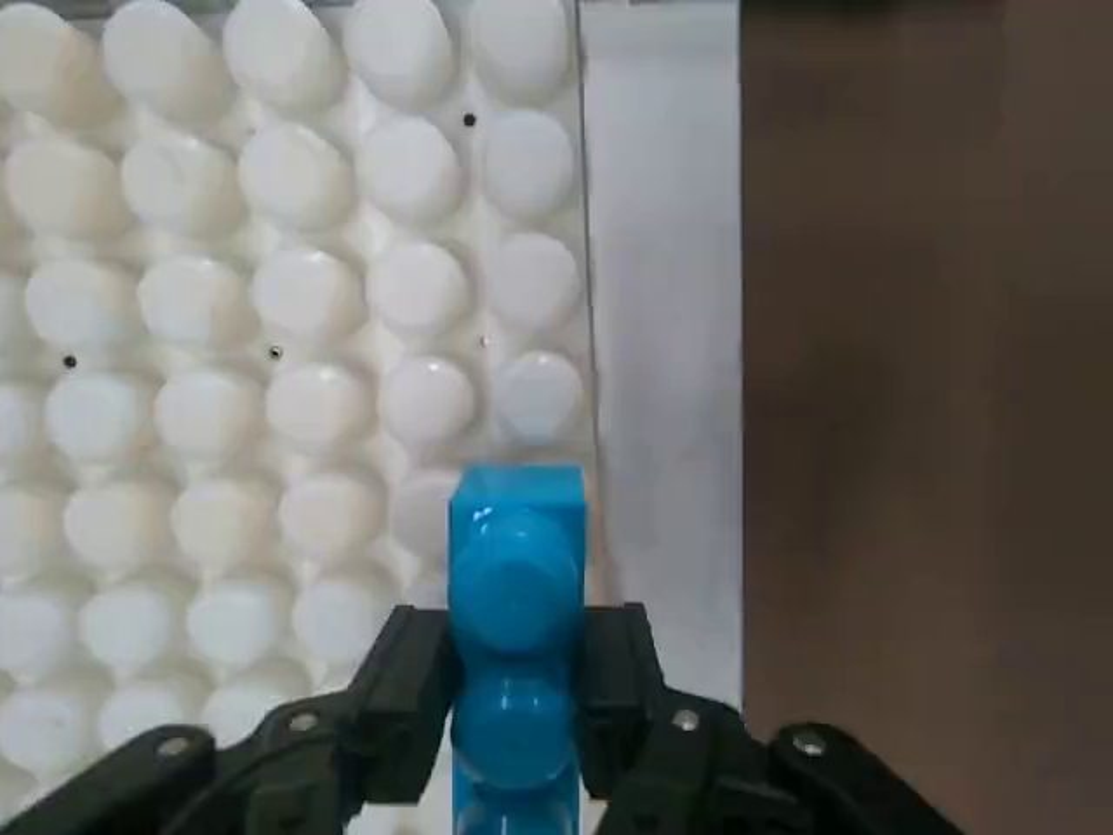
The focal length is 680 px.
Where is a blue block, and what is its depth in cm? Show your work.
Position in the image: (515, 601)
Edges: (456, 650), (574, 650)
Size in the image = 574 - 456 = 118 px
Physical size: about 2.2 cm
Distance from the camera = focal length * physical size / size in the image = 680 * 2.2 / 118 = 12.7 cm
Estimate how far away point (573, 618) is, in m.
0.120
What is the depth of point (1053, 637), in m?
0.230
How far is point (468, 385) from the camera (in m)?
0.186
